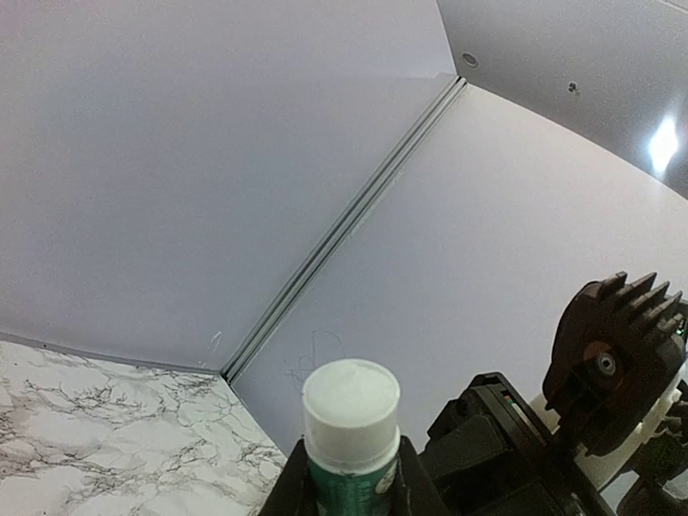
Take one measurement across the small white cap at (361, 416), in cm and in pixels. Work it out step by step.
True size ≈ 1.6 cm
Edges: (305, 416), (396, 416)
Apparent size = 396 − 305 = 91 px
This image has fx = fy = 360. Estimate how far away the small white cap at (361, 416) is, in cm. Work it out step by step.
Distance = focal length × true size ÷ apparent size = 360 × 1.6 ÷ 91 = 6.3 cm
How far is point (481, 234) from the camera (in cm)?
70.5
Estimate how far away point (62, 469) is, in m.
0.279
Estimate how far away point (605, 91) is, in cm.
153.1
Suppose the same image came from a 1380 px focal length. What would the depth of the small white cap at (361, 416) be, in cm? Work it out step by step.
Distance = focal length × true size ÷ apparent size = 1380 × 1.6 ÷ 91 = 24.3 cm
